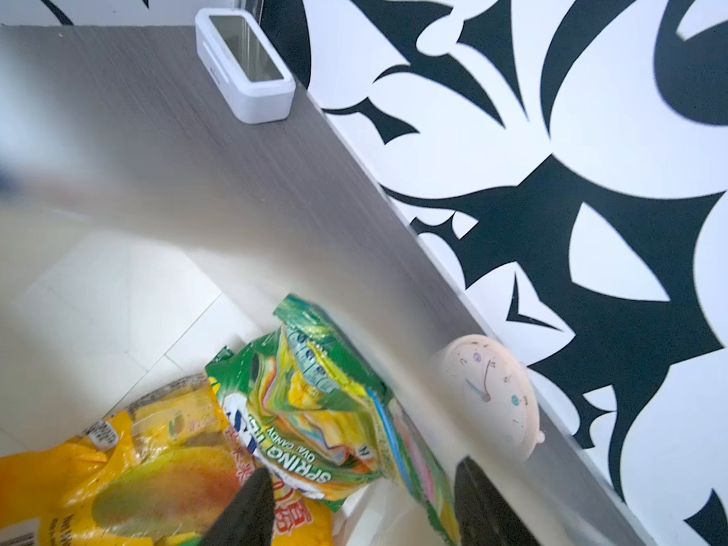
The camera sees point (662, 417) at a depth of 37 cm.
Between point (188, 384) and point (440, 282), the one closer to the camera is point (188, 384).
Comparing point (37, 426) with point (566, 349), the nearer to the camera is point (37, 426).
